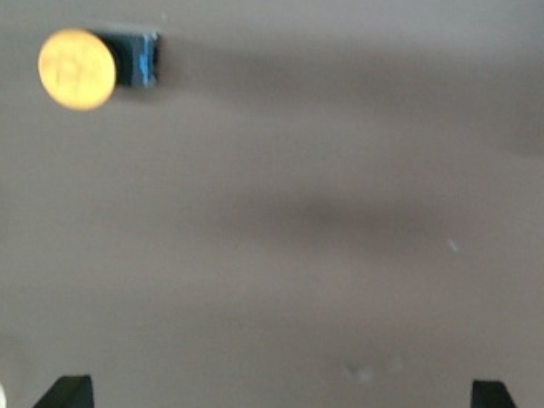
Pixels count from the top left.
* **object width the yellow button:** 38 mm.
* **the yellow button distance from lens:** 314 mm.
